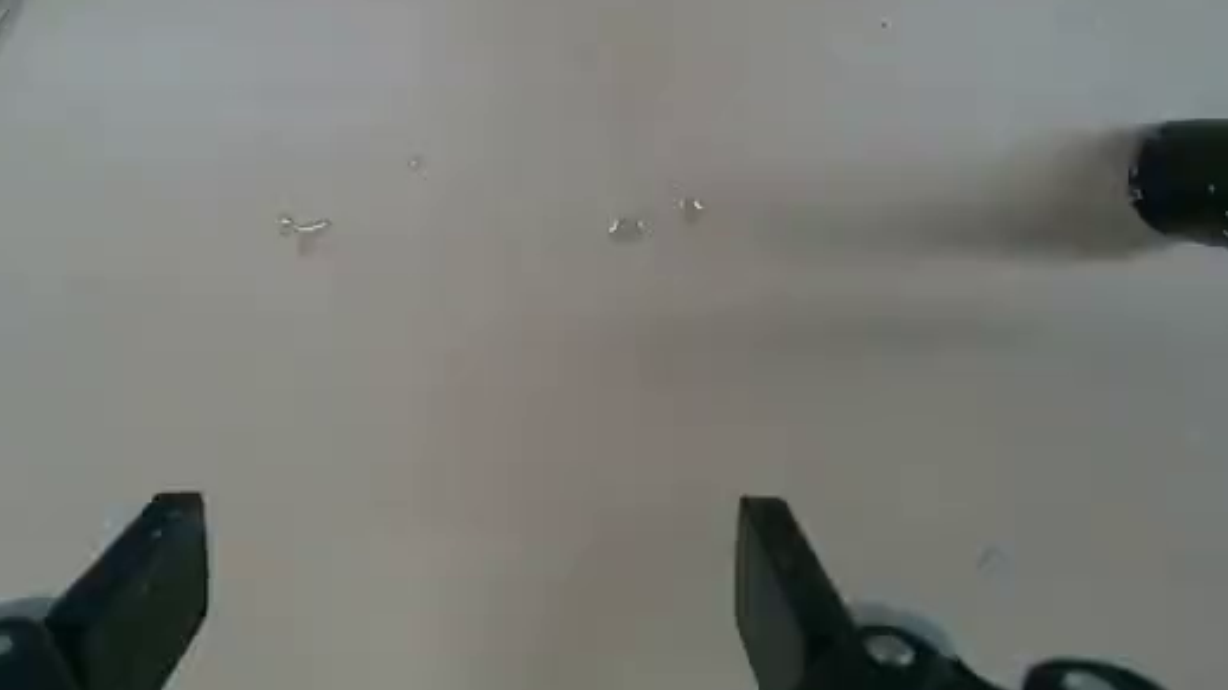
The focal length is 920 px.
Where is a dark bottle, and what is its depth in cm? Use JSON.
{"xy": [1210, 188], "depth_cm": 57.6}
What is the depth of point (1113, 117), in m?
0.644
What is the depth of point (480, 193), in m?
0.649
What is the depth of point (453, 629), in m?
0.684
